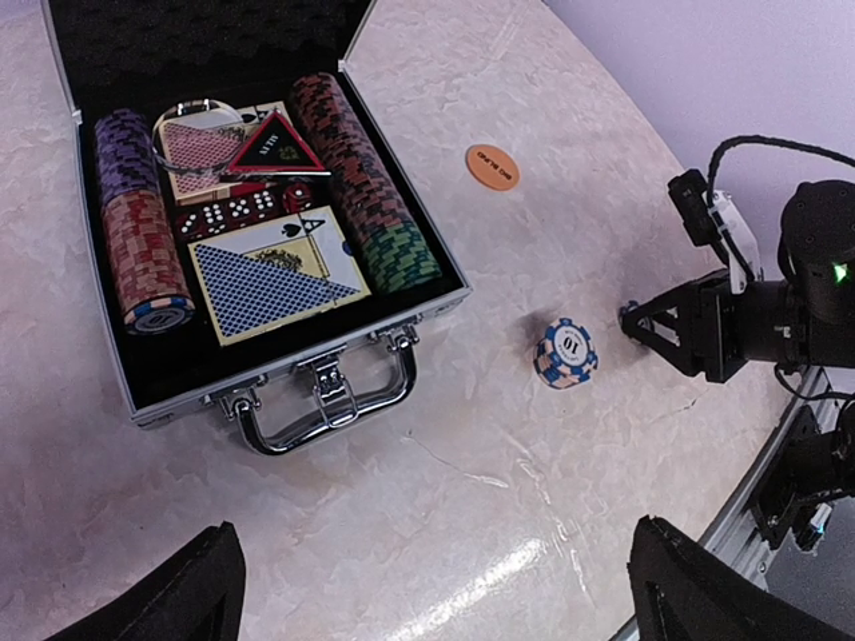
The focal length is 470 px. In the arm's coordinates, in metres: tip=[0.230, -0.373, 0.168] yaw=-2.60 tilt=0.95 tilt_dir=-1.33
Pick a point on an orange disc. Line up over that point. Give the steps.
Orange disc: pixel (490, 166)
Spot straight below the gripper: (322, 536)
Offset right in the image ≈ 0.118 m
Offset up in the image ≈ 0.284 m
Image right, in the arm's axes = (cos(yaw), sin(yaw)) = (cos(-2.60), sin(-2.60)) = (-0.857, -0.516)
Image up, in the arm's axes = (-sin(yaw), cos(yaw)) = (0.516, -0.857)
Move = offset right · image right + offset up · image up = 0.118 · (-0.857, -0.516) + 0.284 · (0.516, -0.857) = (0.045, -0.304) m
New position = tip + move = (0.230, -0.373) + (0.045, -0.304) = (0.275, -0.677) m
Length of the move = √(0.045² + (-0.304)²) = 0.307 m
Already lined up (within 0.02 m)? 0.307 ≥ 0.02, so no
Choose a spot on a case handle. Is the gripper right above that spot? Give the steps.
Case handle: pixel (342, 407)
Spot straight below the gripper: (322, 536)
Offset right in the image ≈ 0.006 m
Offset up in the image ≈ 0.069 m
Image right, in the arm's axes = (cos(yaw), sin(yaw)) = (cos(-2.60), sin(-2.60)) = (-0.857, -0.516)
Image up, in the arm's axes = (-sin(yaw), cos(yaw)) = (0.516, -0.857)
Move = offset right · image right + offset up · image up = 0.006 · (-0.857, -0.516) + 0.069 · (0.516, -0.857) = (0.030, -0.062) m
New position = tip + move = (0.230, -0.373) + (0.030, -0.062) = (0.260, -0.435) m
Length of the move = √(0.030² + (-0.062)²) = 0.069 m
Lined up (within 0.02 m)? 0.069 ≥ 0.02, so no
